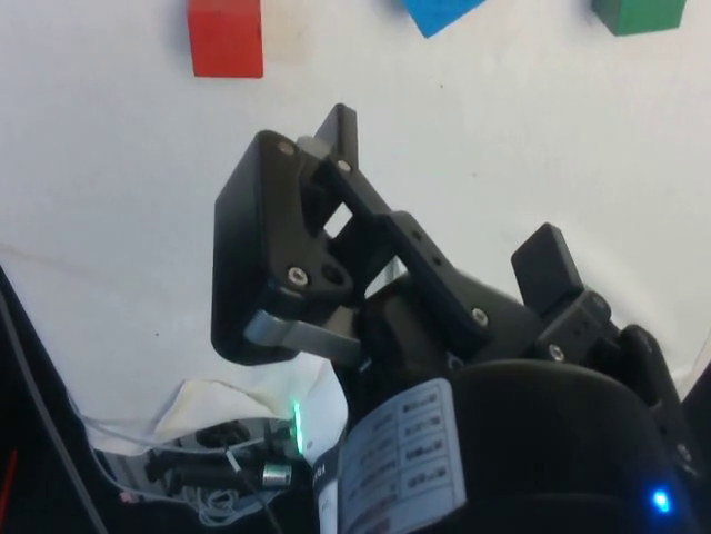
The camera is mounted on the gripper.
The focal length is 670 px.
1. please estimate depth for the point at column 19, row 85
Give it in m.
0.532 m
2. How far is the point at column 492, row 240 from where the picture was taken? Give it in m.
0.700 m
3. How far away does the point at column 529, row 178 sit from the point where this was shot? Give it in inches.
25.5 in
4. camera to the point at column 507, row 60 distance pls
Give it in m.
0.558 m
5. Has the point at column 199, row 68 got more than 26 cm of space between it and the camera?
yes
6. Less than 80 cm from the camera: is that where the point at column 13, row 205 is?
yes
